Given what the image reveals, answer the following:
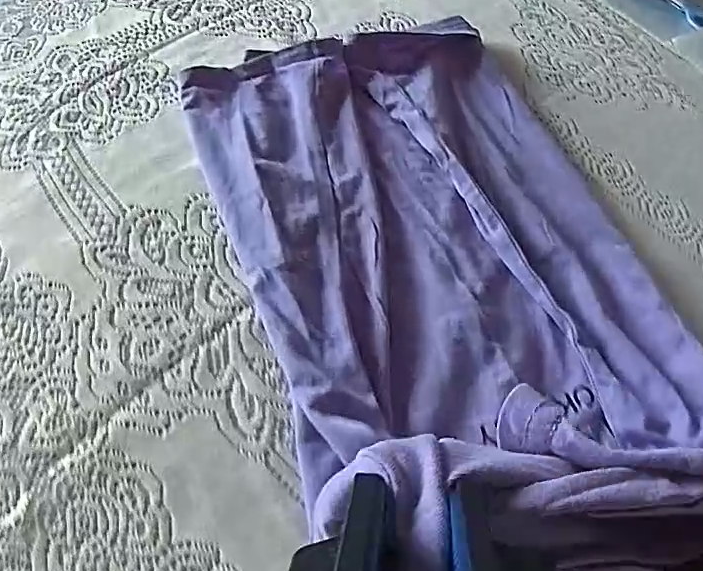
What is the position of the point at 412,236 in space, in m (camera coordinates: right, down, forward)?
(0.032, -0.026, 0.328)

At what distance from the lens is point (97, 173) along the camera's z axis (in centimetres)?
35.9

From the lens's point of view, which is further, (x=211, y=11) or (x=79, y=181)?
(x=211, y=11)

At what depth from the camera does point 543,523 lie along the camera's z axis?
0.410 feet

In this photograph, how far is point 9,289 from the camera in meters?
0.308

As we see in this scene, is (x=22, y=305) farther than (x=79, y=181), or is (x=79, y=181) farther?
(x=79, y=181)

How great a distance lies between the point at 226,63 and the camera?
0.424 m

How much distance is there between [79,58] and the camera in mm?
431

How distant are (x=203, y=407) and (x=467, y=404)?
123 mm

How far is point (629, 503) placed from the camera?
0.398ft

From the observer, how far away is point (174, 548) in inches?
9.41

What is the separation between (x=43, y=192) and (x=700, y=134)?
471 millimetres

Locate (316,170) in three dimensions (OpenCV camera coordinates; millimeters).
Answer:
(-20, -66, 347)

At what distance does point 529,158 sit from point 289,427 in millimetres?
221

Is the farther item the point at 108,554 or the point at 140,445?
the point at 140,445

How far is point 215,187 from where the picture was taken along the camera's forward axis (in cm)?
34.9

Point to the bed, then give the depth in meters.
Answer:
(32, 222), 0.336 meters

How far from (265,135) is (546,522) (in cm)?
29.4

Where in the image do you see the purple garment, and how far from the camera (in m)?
(401, 254), 0.321 m
